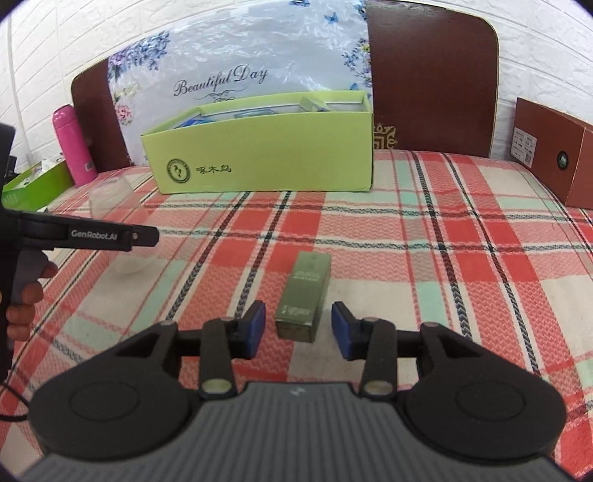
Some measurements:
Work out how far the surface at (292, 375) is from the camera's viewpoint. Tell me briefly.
Roughly 14.2 cm.
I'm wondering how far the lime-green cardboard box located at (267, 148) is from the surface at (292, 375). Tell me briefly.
Just about 21.9 cm.
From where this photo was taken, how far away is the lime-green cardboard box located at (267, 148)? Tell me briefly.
Close to 27.6 cm.
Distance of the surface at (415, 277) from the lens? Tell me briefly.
Roughly 19.1 cm from the viewpoint.
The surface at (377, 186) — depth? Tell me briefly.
Maybe 29.7 cm.
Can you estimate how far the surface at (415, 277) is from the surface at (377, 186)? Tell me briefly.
Straight line: 13.8 cm.
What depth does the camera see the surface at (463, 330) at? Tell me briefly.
14.9 cm, roughly.
